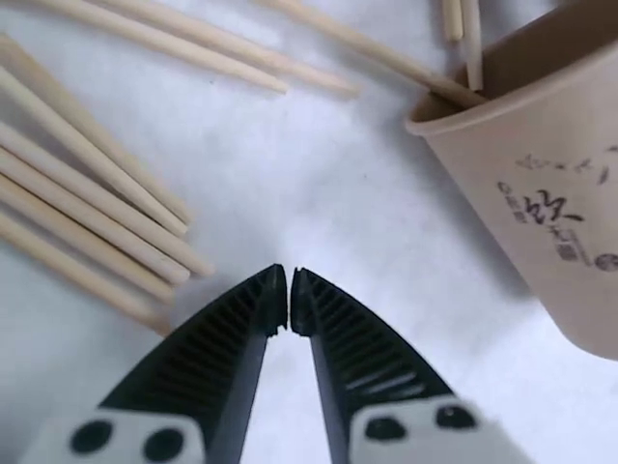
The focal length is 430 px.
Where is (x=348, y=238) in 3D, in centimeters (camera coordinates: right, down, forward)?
(1.0, 0.2, 15.0)

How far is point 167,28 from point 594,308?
15.5cm

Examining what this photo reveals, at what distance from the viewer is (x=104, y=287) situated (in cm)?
12.9

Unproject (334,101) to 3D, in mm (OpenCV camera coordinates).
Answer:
(5, -45, 152)

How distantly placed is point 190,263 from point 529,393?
0.132 metres

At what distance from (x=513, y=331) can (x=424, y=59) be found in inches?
4.16

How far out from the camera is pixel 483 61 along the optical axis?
0.163 metres

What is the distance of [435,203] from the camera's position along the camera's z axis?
0.521ft

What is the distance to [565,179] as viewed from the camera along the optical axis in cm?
10.1

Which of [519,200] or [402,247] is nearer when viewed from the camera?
[519,200]

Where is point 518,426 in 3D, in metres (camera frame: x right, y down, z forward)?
(0.074, 0.072, 0.162)

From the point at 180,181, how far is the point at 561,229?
110mm

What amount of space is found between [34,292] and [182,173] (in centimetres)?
5.5

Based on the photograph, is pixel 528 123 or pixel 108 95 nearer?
pixel 528 123

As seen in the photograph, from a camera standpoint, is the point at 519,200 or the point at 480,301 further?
the point at 480,301

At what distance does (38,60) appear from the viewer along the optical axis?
0.130 meters

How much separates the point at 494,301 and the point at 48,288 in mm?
148

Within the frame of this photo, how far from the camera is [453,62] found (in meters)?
0.163

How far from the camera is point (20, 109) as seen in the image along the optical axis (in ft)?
0.421

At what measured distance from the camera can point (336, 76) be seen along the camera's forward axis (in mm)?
151

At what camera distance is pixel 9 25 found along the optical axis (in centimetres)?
12.9
